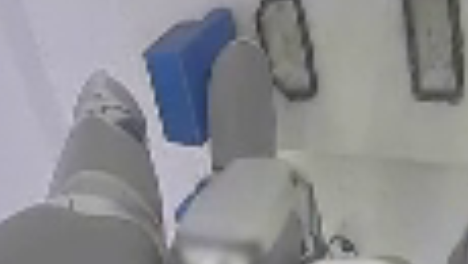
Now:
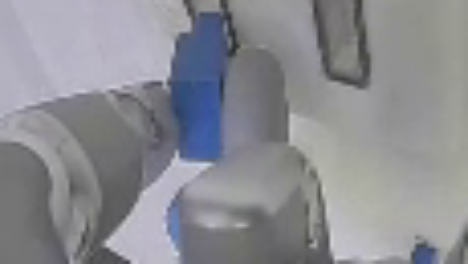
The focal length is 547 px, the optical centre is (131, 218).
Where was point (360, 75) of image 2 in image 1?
[453, 87]
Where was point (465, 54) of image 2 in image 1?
out of view
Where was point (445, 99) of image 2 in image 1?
out of view
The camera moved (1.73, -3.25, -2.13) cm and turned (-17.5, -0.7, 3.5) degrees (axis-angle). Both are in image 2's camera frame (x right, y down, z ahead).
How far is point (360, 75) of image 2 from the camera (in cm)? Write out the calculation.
In image 1: (453, 87)
Lens distortion: too large to triangulate
Estimated depth ≈ 11.5 cm
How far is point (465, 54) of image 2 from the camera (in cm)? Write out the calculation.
In image 1: out of view, so can't triangulate
Estimated depth ≈ 9.6 cm
